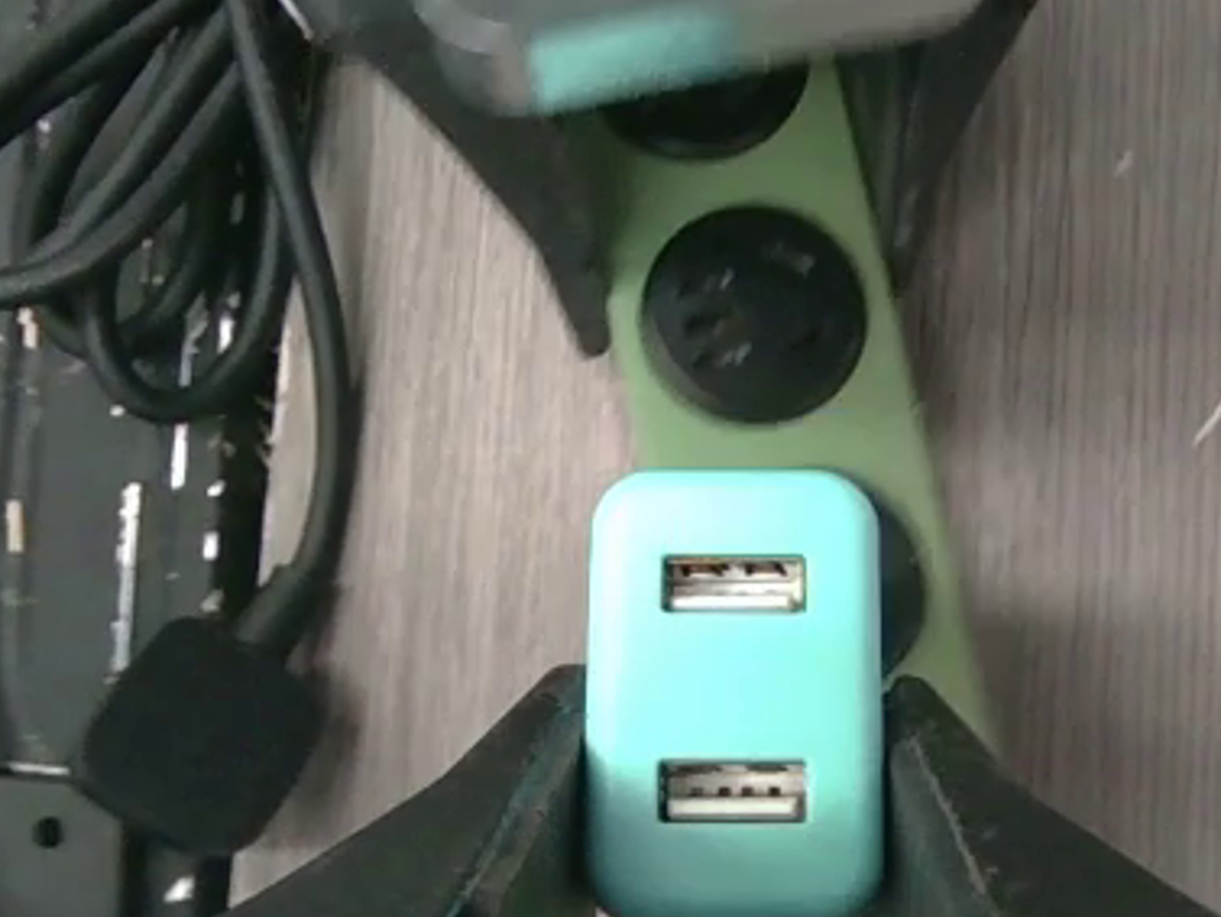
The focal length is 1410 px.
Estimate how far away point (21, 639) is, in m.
0.275
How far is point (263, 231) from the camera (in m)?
0.268
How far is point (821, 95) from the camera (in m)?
0.231
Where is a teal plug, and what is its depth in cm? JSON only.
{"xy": [733, 552], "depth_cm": 12.0}
